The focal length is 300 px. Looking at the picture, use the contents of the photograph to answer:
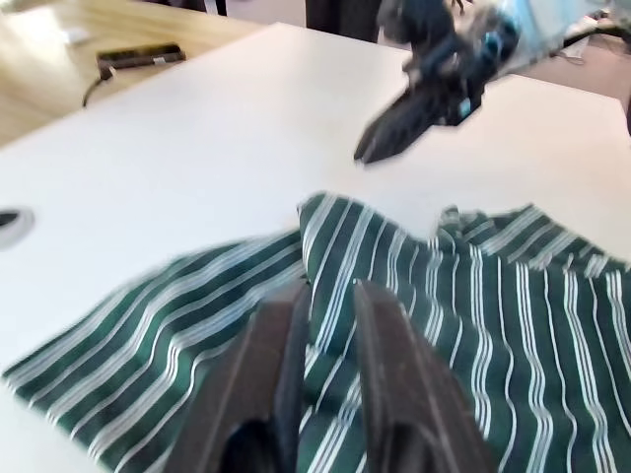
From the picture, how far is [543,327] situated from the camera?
0.711 ft

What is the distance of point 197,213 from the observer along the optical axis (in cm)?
29.3

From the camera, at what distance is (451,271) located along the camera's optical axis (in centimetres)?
24.6

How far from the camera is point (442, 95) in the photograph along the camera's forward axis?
23.2cm

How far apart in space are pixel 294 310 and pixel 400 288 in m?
0.166

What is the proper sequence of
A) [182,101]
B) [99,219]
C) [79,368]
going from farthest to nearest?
[182,101], [99,219], [79,368]

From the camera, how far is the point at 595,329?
21.3cm

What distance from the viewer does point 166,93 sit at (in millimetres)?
438

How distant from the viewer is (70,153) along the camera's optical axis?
34.3cm

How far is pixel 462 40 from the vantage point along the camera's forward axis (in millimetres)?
224

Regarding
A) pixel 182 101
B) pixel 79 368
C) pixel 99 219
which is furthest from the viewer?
pixel 182 101

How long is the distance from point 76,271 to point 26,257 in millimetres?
52

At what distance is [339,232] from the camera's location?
0.777ft

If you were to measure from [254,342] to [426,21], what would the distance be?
261mm

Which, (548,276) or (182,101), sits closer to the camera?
(548,276)

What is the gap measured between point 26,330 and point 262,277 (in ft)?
0.570

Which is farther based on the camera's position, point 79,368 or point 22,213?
point 22,213

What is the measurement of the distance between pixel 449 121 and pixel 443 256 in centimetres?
11.1

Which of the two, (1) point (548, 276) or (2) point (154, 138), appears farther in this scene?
(2) point (154, 138)

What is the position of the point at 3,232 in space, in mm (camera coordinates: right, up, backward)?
(-291, 20, -269)

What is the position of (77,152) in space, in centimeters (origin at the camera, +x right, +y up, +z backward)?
(-28.1, 11.7, -34.4)

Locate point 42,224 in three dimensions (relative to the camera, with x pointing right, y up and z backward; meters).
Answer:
(-0.259, 0.028, -0.277)

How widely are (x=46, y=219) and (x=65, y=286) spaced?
0.091 metres
